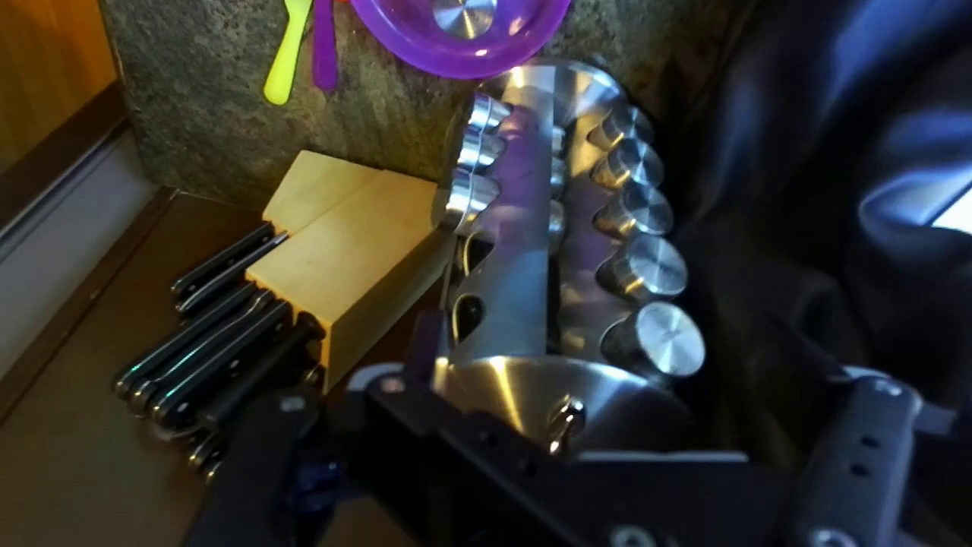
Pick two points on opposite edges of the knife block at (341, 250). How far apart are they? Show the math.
True size: about 17.6 cm
Edge pixels: (276, 189), (405, 311)
Size in pixels = sqrt((405 - 276)^2 + (311 - 189)^2) = 178 px
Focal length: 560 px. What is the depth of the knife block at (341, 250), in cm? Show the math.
Distance from the camera = focal length * true size / size in pixels = 560 * 17.6 / 178 = 55.4 cm
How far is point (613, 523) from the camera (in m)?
0.071
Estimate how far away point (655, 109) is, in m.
0.541
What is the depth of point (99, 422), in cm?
46.8
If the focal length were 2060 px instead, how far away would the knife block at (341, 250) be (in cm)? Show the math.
Distance from the camera = focal length * true size / size in pixels = 2060 * 17.6 / 178 = 203.7 cm
